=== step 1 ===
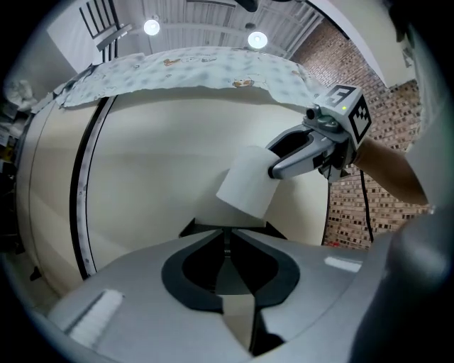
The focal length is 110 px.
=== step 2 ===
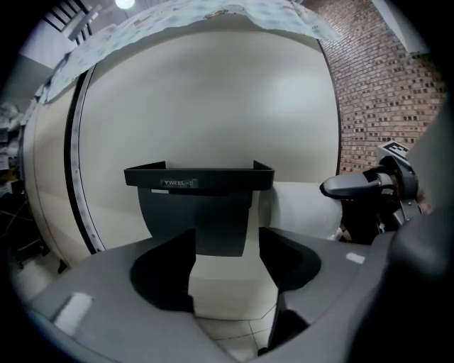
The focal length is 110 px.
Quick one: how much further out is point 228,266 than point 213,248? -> 14 centimetres
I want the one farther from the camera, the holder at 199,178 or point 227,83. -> Point 227,83
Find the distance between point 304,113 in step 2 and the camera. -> 17 centimetres
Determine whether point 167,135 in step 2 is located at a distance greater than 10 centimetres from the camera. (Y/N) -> Y
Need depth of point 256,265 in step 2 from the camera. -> 25 centimetres
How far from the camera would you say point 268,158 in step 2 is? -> 19 centimetres
